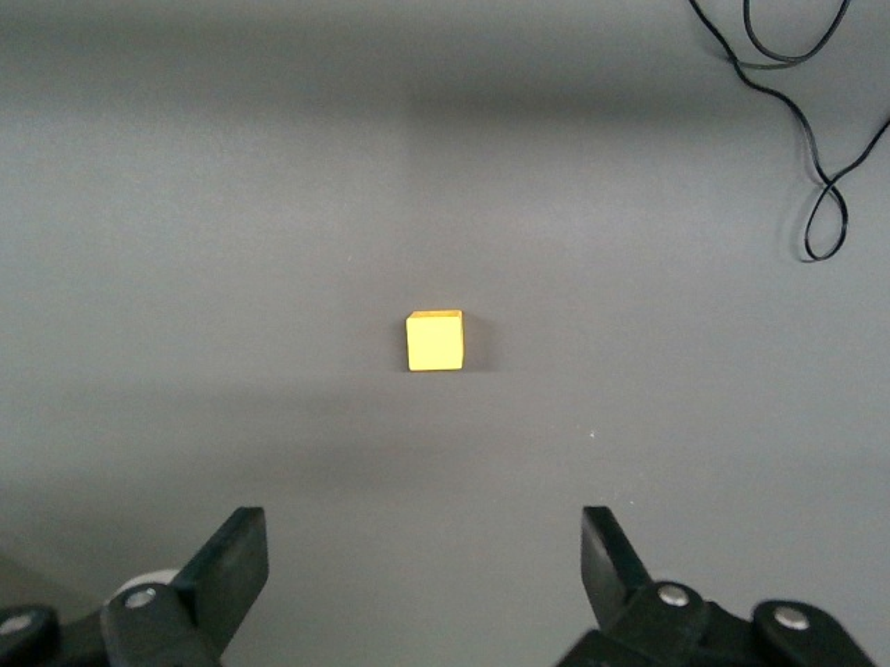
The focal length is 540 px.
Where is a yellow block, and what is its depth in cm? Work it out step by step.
Position in the image: (434, 330)
Edge pixels: (434, 312), (436, 370)
Size in pixels = sqrt((436 - 434)**2 + (370 - 312)**2) = 58 px
True size ~ 5.5 cm
Distance = focal length * true size / size in pixels = 540 * 5.5 / 58 = 51.2 cm
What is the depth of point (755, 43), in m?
0.473
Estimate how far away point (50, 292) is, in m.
0.566
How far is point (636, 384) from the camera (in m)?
0.550
